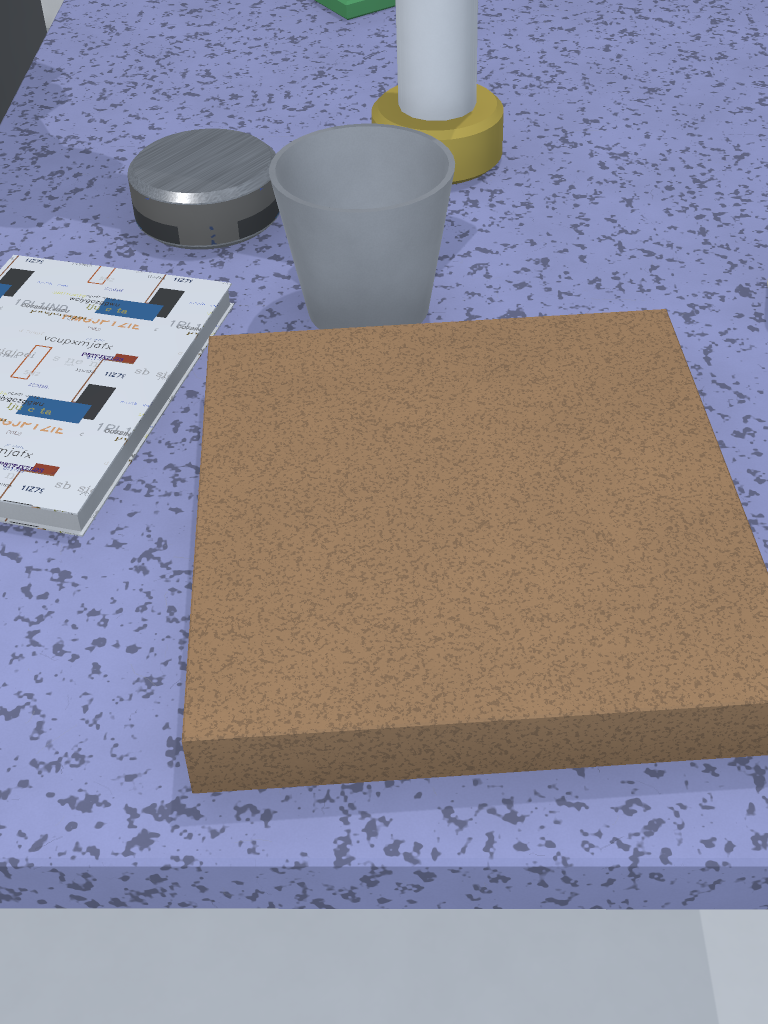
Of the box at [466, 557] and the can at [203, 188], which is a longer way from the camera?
The can, by depth.

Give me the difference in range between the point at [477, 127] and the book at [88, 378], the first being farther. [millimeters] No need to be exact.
Approximately 139 millimeters.

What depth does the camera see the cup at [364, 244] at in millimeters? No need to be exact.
638 millimeters, roughly.

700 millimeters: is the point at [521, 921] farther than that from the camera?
Yes.

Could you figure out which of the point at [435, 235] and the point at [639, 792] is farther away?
The point at [435, 235] is deeper.

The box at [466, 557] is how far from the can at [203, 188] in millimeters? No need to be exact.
About 318 millimeters apart.

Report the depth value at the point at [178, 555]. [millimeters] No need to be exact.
The depth is 574 millimeters.

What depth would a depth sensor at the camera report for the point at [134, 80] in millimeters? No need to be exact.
930 millimeters or so.

